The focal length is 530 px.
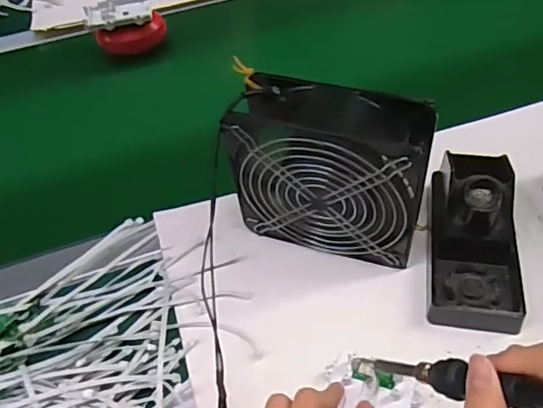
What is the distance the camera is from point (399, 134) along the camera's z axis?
1.247ft

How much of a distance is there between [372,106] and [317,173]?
0.064m

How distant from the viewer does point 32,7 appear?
2.659 feet

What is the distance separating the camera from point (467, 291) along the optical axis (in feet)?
1.421

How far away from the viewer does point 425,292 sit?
43.7cm

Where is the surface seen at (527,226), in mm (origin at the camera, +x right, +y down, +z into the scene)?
(230, 20, 467)

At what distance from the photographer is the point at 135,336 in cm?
43.3

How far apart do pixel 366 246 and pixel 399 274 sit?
1.73 inches

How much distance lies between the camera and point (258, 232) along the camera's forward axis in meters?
0.486

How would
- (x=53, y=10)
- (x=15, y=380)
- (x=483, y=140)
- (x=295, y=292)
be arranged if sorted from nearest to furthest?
(x=15, y=380) < (x=295, y=292) < (x=483, y=140) < (x=53, y=10)

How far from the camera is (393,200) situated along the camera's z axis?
38.6cm

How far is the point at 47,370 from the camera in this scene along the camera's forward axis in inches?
16.03

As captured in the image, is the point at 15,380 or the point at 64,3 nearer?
the point at 15,380

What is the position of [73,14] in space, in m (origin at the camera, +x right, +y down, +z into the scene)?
(-0.300, -0.288, 0.807)

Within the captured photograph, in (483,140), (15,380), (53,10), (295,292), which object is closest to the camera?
(15,380)

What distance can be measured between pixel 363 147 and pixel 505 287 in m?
0.177

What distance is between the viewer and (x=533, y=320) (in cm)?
40.0

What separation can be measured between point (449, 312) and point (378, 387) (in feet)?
0.270

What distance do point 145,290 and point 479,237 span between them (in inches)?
11.21

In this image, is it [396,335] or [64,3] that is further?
[64,3]

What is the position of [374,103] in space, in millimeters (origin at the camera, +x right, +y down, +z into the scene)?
(74, -73, 376)

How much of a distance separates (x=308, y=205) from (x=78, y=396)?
214 millimetres

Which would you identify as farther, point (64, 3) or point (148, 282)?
point (64, 3)
